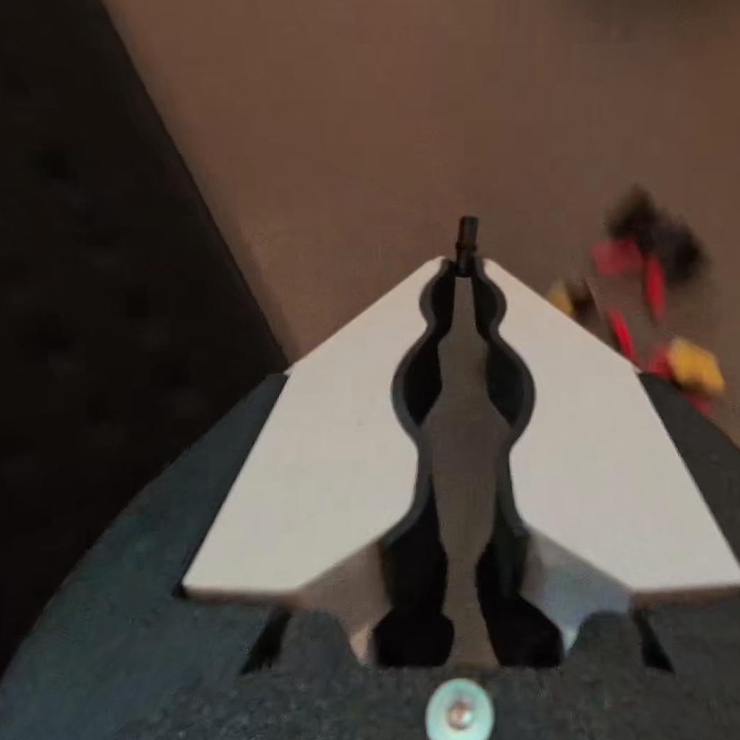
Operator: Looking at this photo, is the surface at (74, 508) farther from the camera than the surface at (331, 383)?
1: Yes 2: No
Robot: 1
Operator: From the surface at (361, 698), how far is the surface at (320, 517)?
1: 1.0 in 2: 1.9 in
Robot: 1
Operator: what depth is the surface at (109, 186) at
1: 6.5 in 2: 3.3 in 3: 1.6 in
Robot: 1
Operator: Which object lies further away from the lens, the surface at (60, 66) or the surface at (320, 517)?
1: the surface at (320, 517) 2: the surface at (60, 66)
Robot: 2
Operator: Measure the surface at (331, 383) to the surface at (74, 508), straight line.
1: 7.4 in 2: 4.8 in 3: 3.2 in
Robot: 2
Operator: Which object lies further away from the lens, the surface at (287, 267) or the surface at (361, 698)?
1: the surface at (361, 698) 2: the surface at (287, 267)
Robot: 2
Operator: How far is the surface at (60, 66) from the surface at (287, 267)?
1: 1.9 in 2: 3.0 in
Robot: 2
